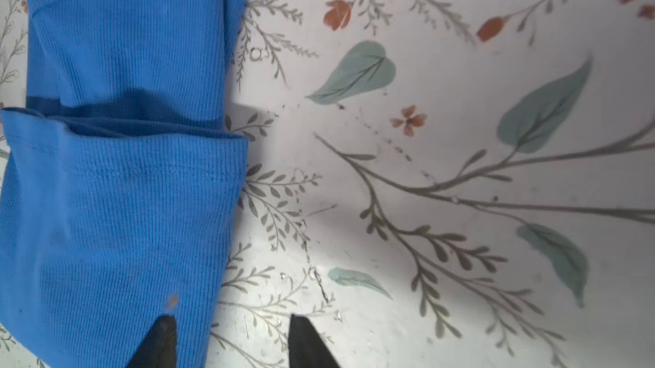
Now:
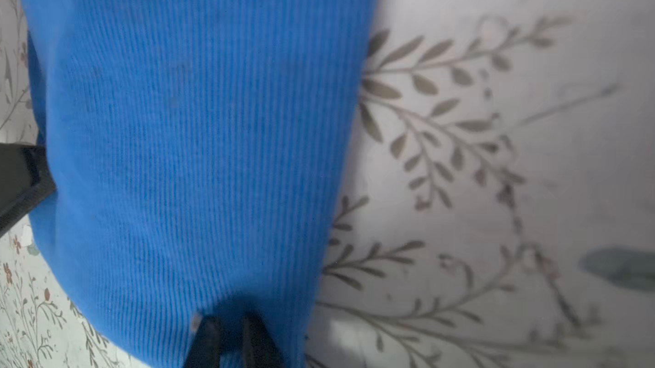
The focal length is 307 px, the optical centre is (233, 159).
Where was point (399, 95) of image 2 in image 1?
[265, 196]
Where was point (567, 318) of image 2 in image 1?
[324, 299]
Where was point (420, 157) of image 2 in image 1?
[273, 226]
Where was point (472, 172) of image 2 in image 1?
[292, 234]
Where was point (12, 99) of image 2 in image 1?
out of view
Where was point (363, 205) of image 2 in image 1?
[248, 248]
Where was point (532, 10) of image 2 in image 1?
[311, 170]
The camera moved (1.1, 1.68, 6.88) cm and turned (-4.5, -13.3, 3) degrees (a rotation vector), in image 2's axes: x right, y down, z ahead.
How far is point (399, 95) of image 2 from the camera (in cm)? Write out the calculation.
In image 1: (265, 196)
Lens distortion: small
With the camera's turn undone = (265, 196) rotated by (4.5, 13.3, -3) degrees = (341, 169)
Parallax in y = 169 - 95 = 74 px
Pixels from centre = 169 - 159 = 10 px
Depth = (focal length * move down - pixels from centre * move ahead) / parallax = (307 * 1.68 - 10 * 6.88) / 74 = (515.76 - 68.8) / 74 = 446.96 / 74 = 6.0 cm
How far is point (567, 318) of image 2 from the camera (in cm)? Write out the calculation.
In image 1: (324, 299)
Lens distortion: small, but non-square pixels can throw off triangulation
Depth by eye ≈ 5.7 cm
